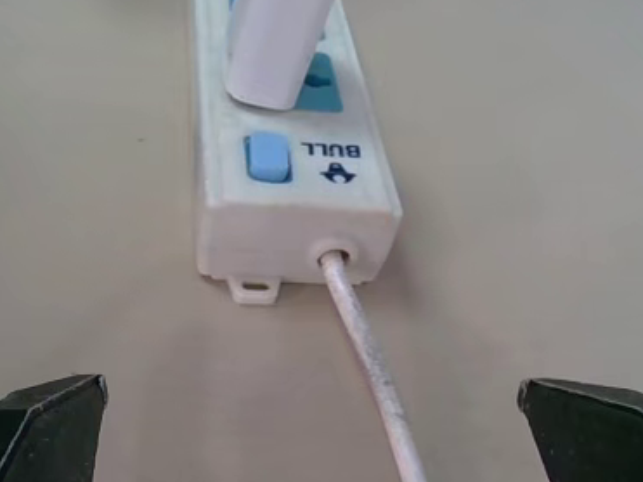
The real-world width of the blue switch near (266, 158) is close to 1.2 cm.
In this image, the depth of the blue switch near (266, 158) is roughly 19.0 cm.
